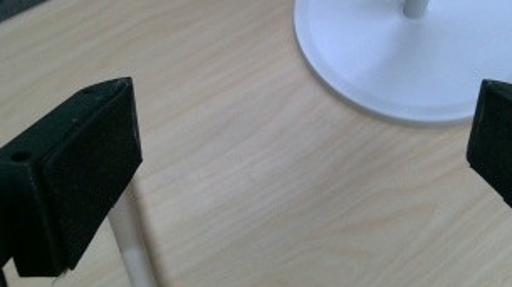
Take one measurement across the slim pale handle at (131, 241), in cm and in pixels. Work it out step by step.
Physical span ≈ 1.8 cm
Opposite edges: (118, 245), (144, 239)
Span in pixels = √((144 − 118)² + (245 − 239)²) = 27 px
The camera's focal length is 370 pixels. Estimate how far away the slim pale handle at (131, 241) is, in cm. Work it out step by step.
Depth = focal length × physical span / span in pixels = 370 × 1.8 / 27 = 24.7 cm
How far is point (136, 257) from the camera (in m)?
0.250
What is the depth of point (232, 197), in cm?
26.9
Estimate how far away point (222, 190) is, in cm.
27.2
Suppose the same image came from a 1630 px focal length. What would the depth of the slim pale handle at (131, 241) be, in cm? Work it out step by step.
Depth = focal length × physical span / span in pixels = 1630 × 1.8 / 27 = 108.7 cm
